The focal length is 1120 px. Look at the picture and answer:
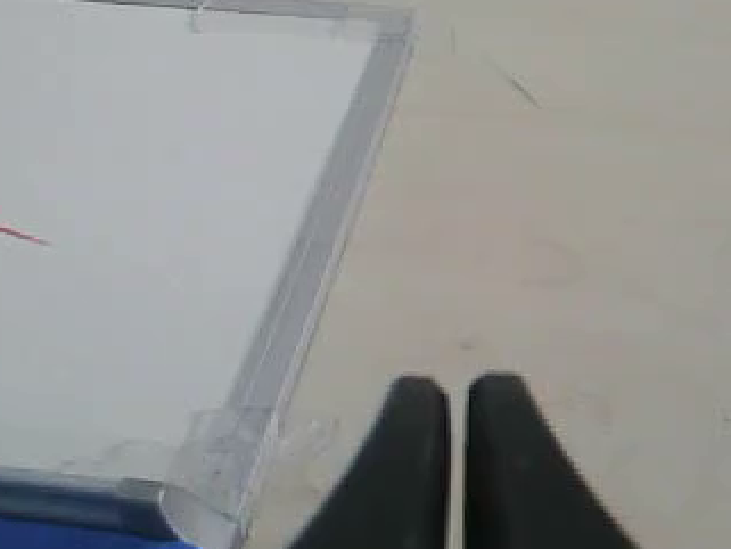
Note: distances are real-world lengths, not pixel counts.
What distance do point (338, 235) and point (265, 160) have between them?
5.7 cm

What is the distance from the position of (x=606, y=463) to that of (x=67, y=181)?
0.236m

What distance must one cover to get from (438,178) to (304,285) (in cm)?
7.6

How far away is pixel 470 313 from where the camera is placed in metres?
0.378

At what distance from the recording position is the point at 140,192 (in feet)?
1.436

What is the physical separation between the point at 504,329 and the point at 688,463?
76 millimetres

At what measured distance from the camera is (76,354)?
0.375 m

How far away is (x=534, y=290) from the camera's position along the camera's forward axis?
0.385m

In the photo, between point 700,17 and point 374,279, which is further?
point 700,17

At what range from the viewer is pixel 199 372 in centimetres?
36.5

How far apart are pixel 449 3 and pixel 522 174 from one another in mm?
146

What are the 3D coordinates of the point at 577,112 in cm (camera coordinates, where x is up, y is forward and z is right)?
(6.8, 46.5, 8.9)

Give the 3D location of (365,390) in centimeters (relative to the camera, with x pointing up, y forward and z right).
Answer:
(-3.6, 35.6, 0.0)

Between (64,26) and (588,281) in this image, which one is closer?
(588,281)

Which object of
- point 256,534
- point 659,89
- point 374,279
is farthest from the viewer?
point 659,89

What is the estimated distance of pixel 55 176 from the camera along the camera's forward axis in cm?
44.8

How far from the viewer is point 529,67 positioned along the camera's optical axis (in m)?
0.495

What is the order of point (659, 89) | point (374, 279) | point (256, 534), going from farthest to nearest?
point (659, 89) > point (374, 279) > point (256, 534)

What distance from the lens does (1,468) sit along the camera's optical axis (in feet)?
1.021

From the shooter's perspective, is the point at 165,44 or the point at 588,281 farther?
the point at 165,44

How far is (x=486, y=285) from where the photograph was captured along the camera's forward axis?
0.388 m

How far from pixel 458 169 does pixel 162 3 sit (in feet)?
0.663

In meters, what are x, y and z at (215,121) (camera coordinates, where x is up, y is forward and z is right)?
(0.064, 0.472, -0.062)
